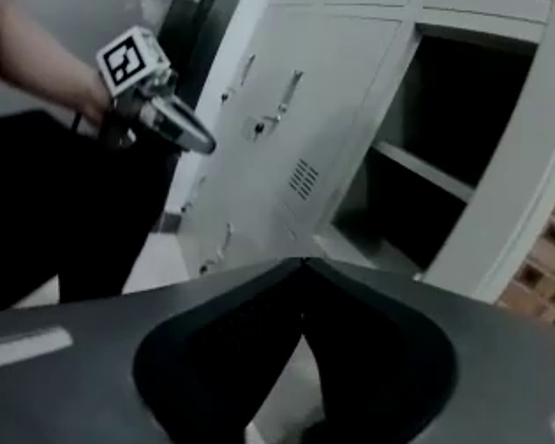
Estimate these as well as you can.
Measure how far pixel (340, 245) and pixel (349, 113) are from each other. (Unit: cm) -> About 24.9 cm.
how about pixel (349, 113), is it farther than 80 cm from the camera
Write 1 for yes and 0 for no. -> 0
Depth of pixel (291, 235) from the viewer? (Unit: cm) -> Pixel (291, 235) sits about 55.5 cm away.
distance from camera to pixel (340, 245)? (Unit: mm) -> I'd estimate 507 mm.
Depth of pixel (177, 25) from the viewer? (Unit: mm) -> I'd estimate 775 mm.
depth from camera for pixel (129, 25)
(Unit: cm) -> Maybe 73.8 cm.
